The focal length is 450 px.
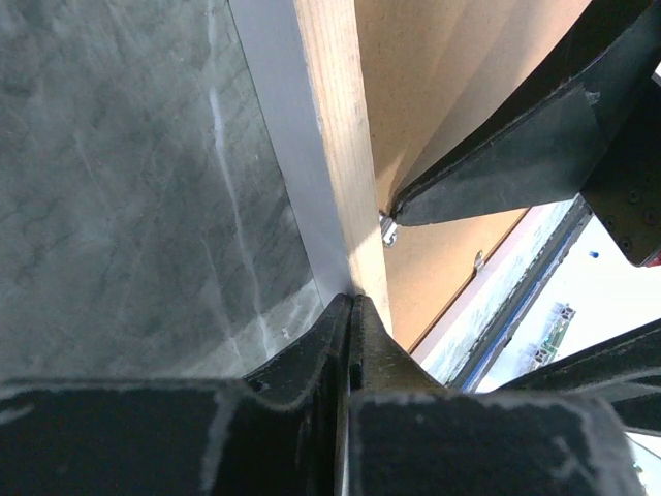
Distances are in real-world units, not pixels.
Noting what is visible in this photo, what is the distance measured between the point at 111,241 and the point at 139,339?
0.030 m

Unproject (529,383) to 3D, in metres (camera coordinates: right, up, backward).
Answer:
(0.050, -0.034, -0.107)

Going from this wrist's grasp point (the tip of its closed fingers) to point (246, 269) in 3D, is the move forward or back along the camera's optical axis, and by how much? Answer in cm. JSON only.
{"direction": "back", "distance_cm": 1.9}

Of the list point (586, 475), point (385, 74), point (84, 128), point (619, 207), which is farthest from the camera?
point (619, 207)

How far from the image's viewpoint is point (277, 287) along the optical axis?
14.5 cm

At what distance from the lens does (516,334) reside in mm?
560

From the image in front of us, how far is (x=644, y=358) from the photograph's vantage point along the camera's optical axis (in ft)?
0.289

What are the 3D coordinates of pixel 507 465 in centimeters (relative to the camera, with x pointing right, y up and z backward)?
(1.2, -1.5, -2.9)

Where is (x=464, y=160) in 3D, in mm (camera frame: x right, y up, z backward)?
(42, 27, -137)

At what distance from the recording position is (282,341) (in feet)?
0.530

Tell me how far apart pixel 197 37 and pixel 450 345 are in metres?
0.297

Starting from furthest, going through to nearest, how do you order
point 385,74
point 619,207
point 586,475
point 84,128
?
point 619,207
point 385,74
point 84,128
point 586,475

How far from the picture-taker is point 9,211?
80mm

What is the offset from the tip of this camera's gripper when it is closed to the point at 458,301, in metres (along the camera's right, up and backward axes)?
(0.068, -0.013, -0.109)

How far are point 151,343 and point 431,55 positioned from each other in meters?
0.115

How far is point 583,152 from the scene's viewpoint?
14.7cm

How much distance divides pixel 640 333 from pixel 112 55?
0.119 m

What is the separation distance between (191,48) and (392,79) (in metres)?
0.059

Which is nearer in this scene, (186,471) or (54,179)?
(186,471)

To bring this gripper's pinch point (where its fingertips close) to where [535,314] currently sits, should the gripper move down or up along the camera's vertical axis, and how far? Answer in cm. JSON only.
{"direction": "down", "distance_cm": 7.9}

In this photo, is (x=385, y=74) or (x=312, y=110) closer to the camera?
(x=312, y=110)

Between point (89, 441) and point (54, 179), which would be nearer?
point (89, 441)

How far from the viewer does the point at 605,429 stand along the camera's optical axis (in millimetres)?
31

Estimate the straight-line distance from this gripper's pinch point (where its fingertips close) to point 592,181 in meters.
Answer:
0.102

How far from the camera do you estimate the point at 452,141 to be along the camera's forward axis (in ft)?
0.553

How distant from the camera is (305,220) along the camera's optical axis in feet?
0.433
